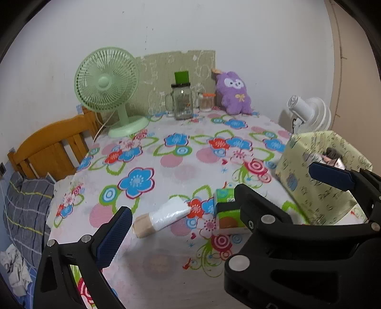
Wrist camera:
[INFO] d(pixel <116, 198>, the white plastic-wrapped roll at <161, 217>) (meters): 0.12
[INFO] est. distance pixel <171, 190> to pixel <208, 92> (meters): 0.55
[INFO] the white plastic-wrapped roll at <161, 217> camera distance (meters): 0.20
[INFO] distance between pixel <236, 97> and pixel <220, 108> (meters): 0.12
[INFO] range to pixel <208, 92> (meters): 0.64
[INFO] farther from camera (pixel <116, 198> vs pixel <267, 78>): pixel <267, 78>
